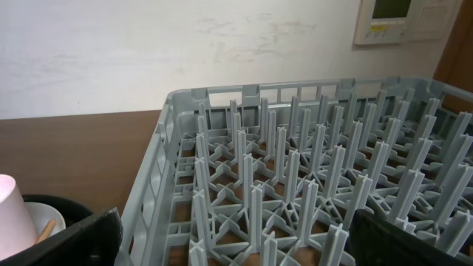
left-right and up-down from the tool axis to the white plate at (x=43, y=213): left by 24.2 cm, down by 14.5 cm
